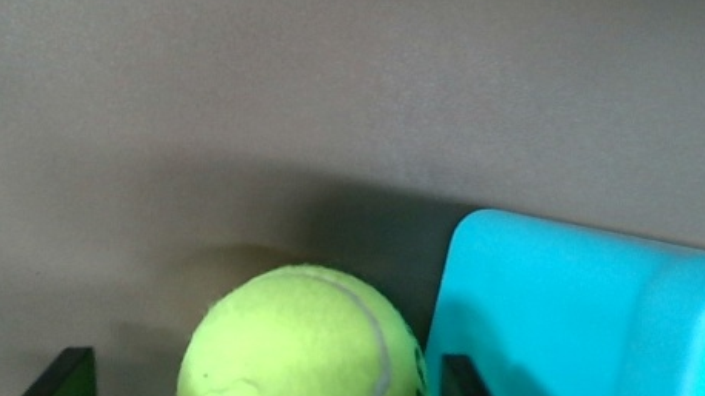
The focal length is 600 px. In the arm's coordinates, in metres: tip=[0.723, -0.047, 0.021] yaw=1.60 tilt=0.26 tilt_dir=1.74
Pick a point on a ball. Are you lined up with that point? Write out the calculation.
Ball: pixel (299, 395)
Going straight down, the gripper lands at: (270, 367)
Error right in the picture ≈ 0.000 m
Error up in the picture ≈ 0.008 m, after correcting for the viewing angle (in raw pixels, the point is below the landing spot)
Picture right, in the arm's axes = (cos(yaw), sin(yaw)) = (cos(1.60), sin(1.60)) = (-0.029, 1.000)
Picture up, in the arm's axes = (-sin(yaw), cos(yaw)) = (-1.000, -0.029)
Move = error right · picture right + error up · picture up = 0.000 · (-0.029, 1.000) + 0.008 · (-1.000, -0.029) = (-0.008, 0.000) m
Goal = tip + move = (0.723, -0.047) + (-0.008, 0.000) = (0.715, -0.047) m
Distance to move = √((-0.008)² + 0.000²) = 0.008 m
Lined up (within 0.02 m)? 0.008 < 0.02, so yes
